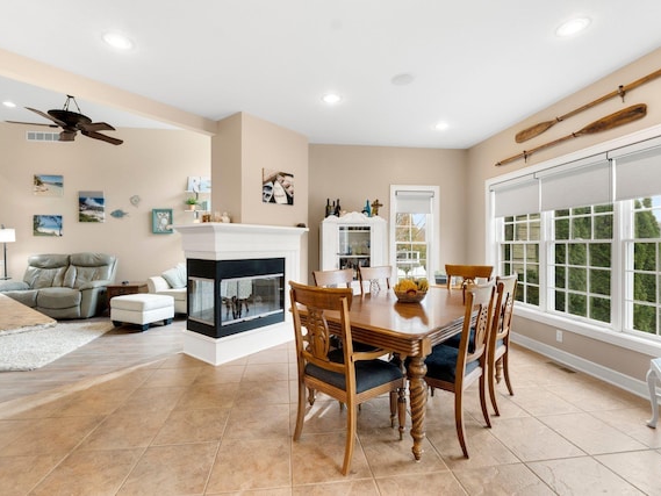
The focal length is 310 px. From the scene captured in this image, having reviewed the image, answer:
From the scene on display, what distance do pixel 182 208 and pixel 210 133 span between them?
8.40 feet

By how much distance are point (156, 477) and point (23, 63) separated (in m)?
3.25

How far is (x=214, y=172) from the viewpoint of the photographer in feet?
12.4

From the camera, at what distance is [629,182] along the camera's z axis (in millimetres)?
2542

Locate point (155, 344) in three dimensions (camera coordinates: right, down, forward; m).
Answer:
(-2.18, 1.19, 3.83)

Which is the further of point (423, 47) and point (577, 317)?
point (577, 317)

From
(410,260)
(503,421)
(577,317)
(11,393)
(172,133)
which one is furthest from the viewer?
(172,133)

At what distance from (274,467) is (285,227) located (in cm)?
258

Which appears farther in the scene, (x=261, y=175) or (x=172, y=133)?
(x=172, y=133)

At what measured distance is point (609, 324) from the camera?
2796 millimetres

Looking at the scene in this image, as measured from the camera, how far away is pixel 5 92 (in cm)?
423

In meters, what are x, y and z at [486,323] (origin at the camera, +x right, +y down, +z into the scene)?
(1.01, 0.49, 1.99)

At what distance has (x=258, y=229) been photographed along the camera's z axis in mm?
3457

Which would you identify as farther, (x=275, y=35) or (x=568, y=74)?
(x=568, y=74)

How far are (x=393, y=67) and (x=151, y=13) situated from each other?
180 cm

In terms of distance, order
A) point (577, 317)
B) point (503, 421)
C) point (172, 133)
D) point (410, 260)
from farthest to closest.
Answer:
point (172, 133) → point (410, 260) → point (577, 317) → point (503, 421)

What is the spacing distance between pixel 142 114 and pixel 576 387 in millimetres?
4847

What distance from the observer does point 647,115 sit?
7.82 ft

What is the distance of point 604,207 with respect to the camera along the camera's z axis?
9.45 feet

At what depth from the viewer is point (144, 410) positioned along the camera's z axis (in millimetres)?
2305

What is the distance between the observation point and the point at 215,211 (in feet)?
11.9

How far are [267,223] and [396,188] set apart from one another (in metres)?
2.06

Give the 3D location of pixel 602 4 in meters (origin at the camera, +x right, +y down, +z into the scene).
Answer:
(1.68, -1.51, 1.89)
